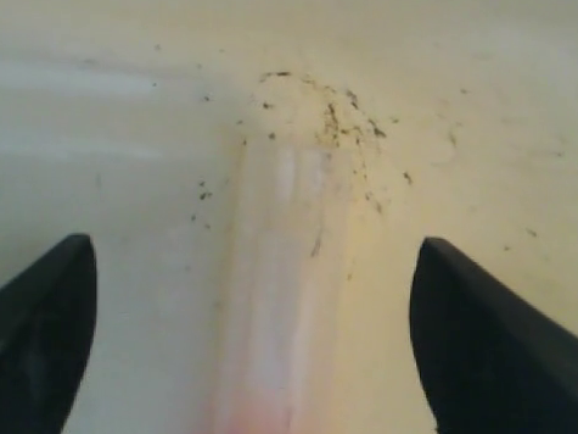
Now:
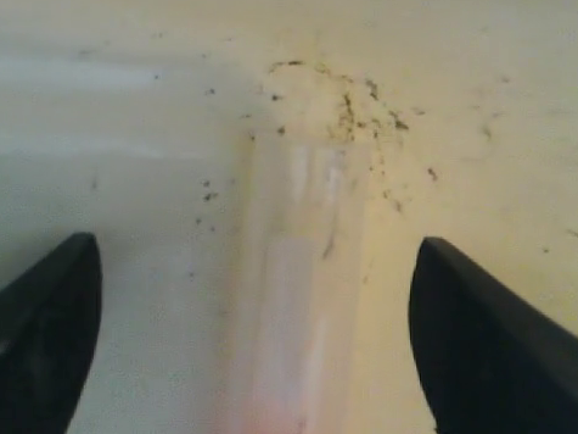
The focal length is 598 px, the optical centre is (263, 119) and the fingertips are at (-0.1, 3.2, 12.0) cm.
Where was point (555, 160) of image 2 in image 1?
[508, 163]
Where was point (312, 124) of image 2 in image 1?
[300, 131]
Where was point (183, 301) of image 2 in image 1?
[178, 294]
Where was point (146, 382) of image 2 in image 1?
[143, 371]
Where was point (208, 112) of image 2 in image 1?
[203, 118]
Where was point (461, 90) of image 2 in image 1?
[431, 102]
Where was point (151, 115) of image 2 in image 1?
[149, 119]
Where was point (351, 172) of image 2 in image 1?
[336, 175]
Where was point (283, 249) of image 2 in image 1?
[274, 246]
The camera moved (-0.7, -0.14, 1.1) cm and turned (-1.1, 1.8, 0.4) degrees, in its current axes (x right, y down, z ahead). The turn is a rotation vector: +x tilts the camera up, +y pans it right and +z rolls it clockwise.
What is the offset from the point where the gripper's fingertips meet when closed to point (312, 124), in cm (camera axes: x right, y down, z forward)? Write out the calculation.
Match in image 1: (300, 131)
Lens distortion: small
Corrected for the turn = (300, 131) rotated by (1.1, -1.8, -0.4) degrees = (281, 119)
Disparity in x = 281 − 312 = -31 px
Pixels from centre = 281 − 263 = 18 px
Depth = (focal length × move right − pixels from centre × move ahead) ÷ disparity = (598 × (-0.7) − 18 × 1.1) ÷ (-31) = (-418.6 − 19.8) ÷ (-31) = -438.4 ÷ (-31) = 14.1 cm
Right of the camera = (x − centre x) × depth ÷ focal length = (312 − 263) × 14.1 ÷ 598 = 1.2 cm
Down from the camera = (y − centre y) × depth ÷ focal length = (124 − 119) × 14.1 ÷ 598 = 0.1 cm
Offset = (right, down, depth) − fingertips = (1.2, 0.1, 14.1) − (-0.1, 3.2, 12.0) = (1.3, -3.1, 2.1) cm
Would closing now pinch that exact spot? no
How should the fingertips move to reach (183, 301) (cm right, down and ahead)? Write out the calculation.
Match in image 1: (178, 294)
Lens distortion: small
Corrected for the turn = (178, 294) rotated by (1.1, -1.8, -0.4) degrees = (160, 283)
Disparity in x = 160 − 183 = -23 px
Pixels from centre = 160 − 263 = -103 px
Depth = (focal length × move right − pixels from centre × move ahead) ÷ disparity = (598 × (-0.7) − (-103) × 1.1) ÷ (-23) = (-418.6 − (-113.3)) ÷ (-23) = -305.3 ÷ (-23) = 13.3 cm
Right of the camera = (x − centre x) × depth ÷ focal length = (183 − 263) × 13.3 ÷ 598 = -1.8 cm
Down from the camera = (y − centre y) × depth ÷ focal length = (301 − 119) × 13.3 ÷ 598 = 4.0 cm
Offset = (right, down, depth) − fingertips = (-1.8, 4.0, 13.3) − (-0.1, 3.2, 12.0) = (-1.7, 0.8, 1.3) cm
Would closing now pinch that exact spot? maybe
